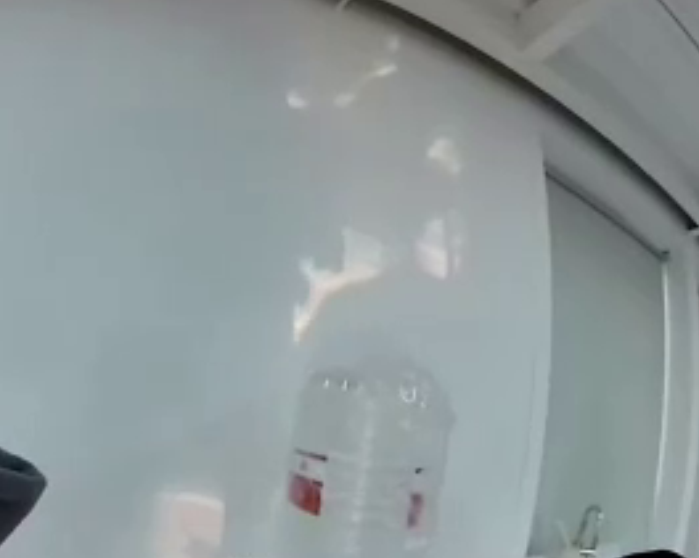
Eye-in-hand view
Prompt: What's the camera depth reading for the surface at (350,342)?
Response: 1.1 m

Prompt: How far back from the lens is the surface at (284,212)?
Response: 1.1 m

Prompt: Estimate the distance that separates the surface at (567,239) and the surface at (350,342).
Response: 1.4 m

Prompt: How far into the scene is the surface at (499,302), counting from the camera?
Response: 1.4 m

